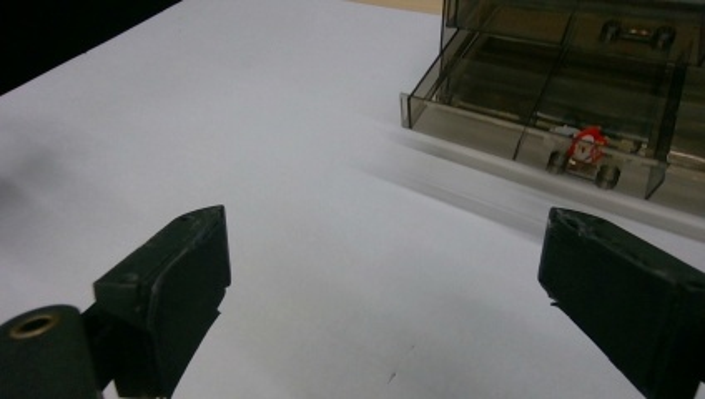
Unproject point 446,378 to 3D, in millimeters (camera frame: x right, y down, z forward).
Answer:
(48, 91, 182)

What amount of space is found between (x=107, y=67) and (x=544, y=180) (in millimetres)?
497

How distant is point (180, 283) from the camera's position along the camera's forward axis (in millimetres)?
68

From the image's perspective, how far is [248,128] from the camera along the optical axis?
1.082 feet

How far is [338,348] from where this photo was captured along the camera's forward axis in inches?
7.77

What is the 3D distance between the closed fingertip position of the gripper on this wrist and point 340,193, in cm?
15.7

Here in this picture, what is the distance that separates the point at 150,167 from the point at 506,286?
0.29 meters

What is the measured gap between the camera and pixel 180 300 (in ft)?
0.22

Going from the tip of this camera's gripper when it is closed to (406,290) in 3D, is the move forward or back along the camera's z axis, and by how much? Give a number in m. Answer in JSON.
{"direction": "forward", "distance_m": 0.102}

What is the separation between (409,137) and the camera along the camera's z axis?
0.978ft

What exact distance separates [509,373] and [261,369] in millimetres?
129

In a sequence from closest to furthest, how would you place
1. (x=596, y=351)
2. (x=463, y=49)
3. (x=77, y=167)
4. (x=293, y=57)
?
(x=596, y=351)
(x=463, y=49)
(x=77, y=167)
(x=293, y=57)

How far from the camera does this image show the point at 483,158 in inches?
10.78

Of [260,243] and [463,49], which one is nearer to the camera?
[260,243]

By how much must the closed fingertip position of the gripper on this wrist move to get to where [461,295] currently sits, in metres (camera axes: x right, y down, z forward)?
(0.054, 0.049, 0.096)

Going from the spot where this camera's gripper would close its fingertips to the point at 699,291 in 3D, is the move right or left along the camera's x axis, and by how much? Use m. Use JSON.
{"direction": "right", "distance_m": 0.048}

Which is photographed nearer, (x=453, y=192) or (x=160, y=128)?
(x=453, y=192)

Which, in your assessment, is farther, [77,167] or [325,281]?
[77,167]

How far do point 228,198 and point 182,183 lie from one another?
0.159 feet

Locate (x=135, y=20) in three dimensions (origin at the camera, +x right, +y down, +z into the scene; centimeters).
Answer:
(-36.1, -29.7, 59.7)

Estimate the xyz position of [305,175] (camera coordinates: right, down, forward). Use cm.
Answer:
(-3.7, -1.8, 28.4)

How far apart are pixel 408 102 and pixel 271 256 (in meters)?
0.14

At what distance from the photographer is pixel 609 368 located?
0.580 ft

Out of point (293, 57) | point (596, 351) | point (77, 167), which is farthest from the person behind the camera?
point (293, 57)

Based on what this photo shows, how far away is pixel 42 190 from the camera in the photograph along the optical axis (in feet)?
1.01

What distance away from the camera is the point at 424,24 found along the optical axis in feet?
1.37

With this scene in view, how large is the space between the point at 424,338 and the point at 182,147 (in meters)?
0.26
